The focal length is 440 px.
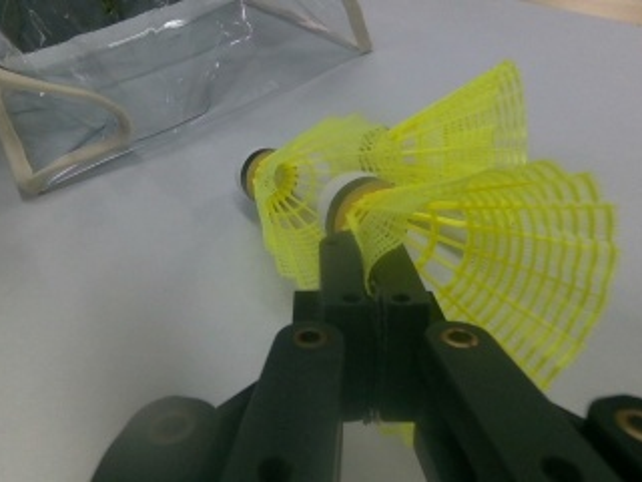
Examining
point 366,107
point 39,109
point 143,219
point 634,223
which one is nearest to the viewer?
point 634,223

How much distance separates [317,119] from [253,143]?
4.1cm

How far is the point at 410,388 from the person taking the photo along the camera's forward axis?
7.8 centimetres

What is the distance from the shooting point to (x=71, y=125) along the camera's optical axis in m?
0.292

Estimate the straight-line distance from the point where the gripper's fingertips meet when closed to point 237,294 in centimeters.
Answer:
7.9

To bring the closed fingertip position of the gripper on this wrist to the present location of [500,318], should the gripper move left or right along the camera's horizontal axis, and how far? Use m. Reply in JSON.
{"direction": "right", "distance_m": 0.047}

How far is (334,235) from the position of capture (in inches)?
4.45

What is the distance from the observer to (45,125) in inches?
11.70

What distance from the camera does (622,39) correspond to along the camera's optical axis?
0.273 meters

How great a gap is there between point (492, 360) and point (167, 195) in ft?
0.657

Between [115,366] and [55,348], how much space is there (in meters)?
0.030

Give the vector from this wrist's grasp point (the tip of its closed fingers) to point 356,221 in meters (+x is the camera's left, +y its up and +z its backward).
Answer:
(-0.002, 0.014, -0.009)

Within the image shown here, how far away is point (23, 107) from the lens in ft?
1.051

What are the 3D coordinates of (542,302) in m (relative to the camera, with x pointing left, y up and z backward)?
(-0.065, -0.018, -0.128)

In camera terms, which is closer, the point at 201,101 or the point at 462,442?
the point at 462,442

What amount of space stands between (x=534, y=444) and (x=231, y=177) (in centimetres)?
20.5

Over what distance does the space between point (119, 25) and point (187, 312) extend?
0.381 metres

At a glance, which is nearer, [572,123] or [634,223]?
[634,223]

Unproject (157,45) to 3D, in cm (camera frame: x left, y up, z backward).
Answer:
(14.3, 17.2, -37.9)

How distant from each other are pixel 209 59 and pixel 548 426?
1.155 ft

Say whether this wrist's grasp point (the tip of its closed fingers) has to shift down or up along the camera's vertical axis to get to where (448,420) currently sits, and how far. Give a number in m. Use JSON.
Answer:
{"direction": "down", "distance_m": 0.017}

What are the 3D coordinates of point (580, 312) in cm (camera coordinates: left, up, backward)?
(-7.4, -2.0, -12.4)

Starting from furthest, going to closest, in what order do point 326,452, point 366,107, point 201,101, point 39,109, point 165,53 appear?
point 165,53 > point 39,109 > point 201,101 > point 366,107 > point 326,452

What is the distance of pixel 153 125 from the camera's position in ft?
0.917

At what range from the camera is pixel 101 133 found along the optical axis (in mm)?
270

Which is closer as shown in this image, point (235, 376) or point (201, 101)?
point (235, 376)

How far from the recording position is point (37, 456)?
0.143 meters
